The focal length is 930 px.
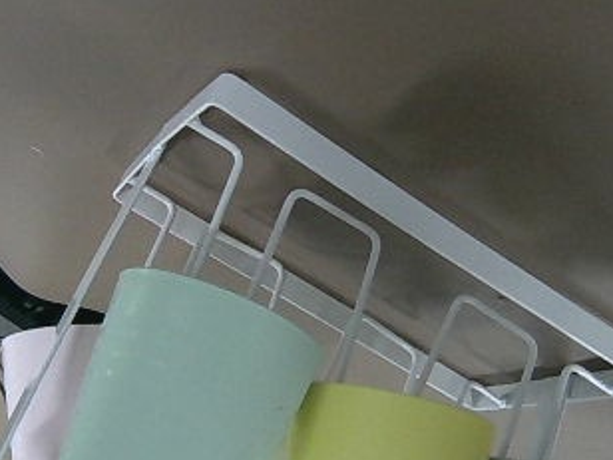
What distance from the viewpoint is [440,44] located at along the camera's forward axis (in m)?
0.28

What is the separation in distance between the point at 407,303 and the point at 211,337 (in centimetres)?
18.4

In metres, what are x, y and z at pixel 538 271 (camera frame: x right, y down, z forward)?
(0.093, 0.017, 0.370)

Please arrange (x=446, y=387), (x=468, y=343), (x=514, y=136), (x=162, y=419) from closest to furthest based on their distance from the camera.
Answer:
(x=162, y=419) → (x=514, y=136) → (x=468, y=343) → (x=446, y=387)

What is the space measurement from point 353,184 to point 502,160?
0.187 feet

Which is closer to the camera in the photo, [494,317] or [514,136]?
[514,136]

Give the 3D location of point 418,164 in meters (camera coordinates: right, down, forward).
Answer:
(0.041, -0.024, 0.336)

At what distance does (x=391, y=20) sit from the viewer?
10.89 inches

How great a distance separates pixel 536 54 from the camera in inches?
10.40

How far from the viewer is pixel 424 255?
0.40 metres

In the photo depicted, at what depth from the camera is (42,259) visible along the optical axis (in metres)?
0.60

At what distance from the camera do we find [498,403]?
18.87 inches

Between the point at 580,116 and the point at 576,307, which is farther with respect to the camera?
the point at 576,307

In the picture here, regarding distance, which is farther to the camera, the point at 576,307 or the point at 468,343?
the point at 468,343

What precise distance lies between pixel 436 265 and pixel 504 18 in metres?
0.16

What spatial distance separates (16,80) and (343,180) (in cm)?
15.9

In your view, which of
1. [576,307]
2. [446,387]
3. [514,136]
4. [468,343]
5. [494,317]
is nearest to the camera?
[514,136]

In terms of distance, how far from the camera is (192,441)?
0.893ft

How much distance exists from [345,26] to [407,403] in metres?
0.12

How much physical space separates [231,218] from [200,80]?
10.6cm

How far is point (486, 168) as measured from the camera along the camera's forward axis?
1.058 ft

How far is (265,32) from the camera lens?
305 mm

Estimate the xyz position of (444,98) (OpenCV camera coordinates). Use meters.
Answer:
(0.044, -0.042, 0.297)
